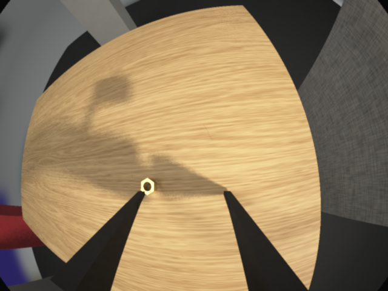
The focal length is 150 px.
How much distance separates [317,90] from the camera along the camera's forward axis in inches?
15.69

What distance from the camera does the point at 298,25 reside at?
1102 mm

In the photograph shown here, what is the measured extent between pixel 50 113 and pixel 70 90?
115 mm

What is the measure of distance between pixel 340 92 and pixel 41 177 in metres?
0.911

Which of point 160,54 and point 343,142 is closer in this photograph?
point 160,54

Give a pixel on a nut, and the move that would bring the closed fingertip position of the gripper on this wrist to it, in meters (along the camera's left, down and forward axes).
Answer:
(145, 186), offset (0.045, -0.001, 0.017)

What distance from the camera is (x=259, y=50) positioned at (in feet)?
0.560

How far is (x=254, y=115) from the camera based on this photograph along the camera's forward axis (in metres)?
0.149

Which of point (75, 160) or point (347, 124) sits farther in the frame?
point (347, 124)

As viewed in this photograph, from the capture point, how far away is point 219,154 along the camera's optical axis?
0.148 meters

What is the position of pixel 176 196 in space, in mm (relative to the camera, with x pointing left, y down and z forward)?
(18, 53, 147)

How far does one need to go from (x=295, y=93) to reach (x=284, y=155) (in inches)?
3.29

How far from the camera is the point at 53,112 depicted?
27.1 cm

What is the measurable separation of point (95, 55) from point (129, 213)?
41.0cm

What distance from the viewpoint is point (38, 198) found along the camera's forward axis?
0.215 metres

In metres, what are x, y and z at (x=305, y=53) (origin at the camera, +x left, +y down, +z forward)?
(-1.166, -0.963, 0.993)

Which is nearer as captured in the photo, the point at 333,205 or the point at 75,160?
the point at 75,160

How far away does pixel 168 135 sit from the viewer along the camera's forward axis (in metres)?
0.166
